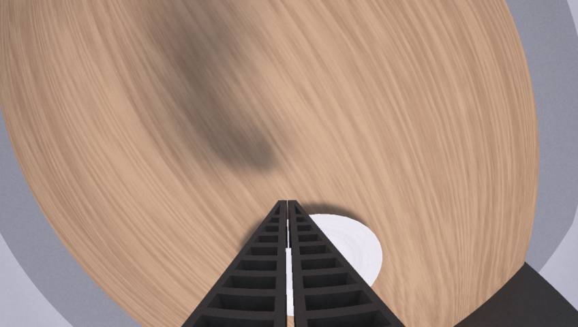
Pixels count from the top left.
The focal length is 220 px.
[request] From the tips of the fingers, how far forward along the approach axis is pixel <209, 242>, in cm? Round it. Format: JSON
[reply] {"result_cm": 7}
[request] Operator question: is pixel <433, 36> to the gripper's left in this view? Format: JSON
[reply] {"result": false}
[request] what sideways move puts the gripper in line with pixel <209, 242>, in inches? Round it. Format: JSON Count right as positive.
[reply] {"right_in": -4}
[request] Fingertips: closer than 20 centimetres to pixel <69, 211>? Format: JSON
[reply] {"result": false}
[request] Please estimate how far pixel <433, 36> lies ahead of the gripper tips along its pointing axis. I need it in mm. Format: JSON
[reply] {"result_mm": 81}
